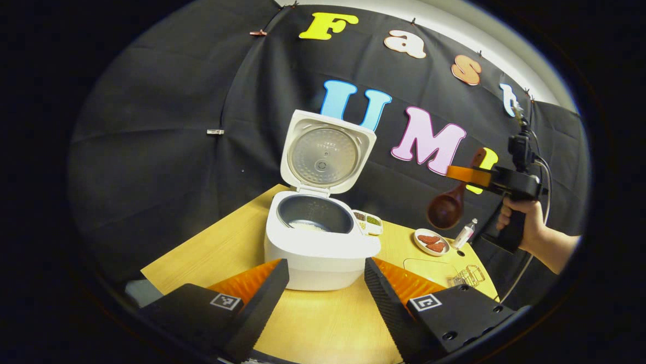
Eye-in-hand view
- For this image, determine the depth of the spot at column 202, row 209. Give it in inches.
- approx. 32.3 in
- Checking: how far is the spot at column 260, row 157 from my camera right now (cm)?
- approx. 87.1 cm
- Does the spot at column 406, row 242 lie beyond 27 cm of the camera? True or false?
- true
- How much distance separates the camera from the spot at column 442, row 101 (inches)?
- approx. 24.9 in
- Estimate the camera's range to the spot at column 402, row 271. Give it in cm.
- approx. 11.0 cm
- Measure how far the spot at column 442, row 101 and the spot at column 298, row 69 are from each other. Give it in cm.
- approx. 75.1 cm
